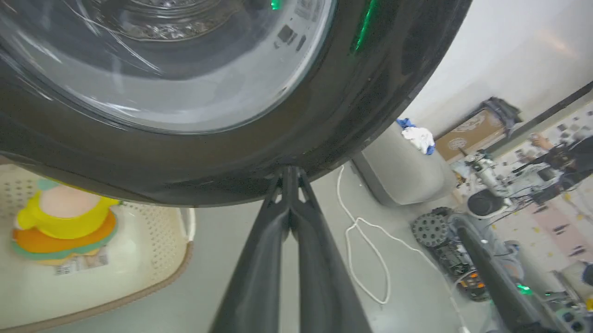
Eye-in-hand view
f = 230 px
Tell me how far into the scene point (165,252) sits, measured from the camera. 0.439m
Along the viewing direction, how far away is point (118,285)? 0.402m
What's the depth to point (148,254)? 0.452m
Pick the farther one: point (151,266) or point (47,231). point (151,266)
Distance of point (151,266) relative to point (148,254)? 0.024m
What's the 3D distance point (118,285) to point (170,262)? 0.096m
